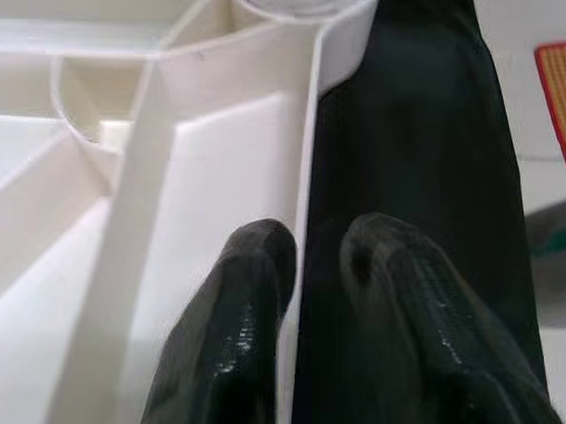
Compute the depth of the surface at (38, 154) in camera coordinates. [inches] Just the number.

5.8

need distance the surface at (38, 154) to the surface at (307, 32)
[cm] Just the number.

10.0

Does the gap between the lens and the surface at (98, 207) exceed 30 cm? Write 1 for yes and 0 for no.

0

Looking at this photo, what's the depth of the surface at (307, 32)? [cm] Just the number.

16.3

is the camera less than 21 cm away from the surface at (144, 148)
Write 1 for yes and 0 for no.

1

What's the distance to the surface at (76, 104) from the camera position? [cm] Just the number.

16.6

